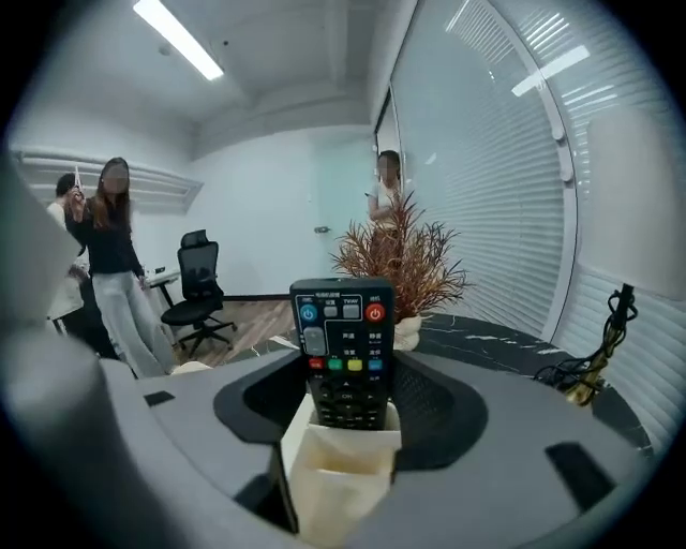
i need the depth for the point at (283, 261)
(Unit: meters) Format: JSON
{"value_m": 2.259}
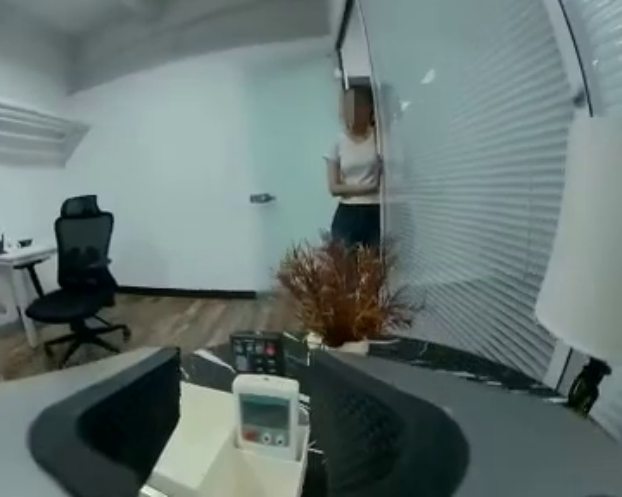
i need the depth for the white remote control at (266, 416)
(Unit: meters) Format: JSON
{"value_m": 0.218}
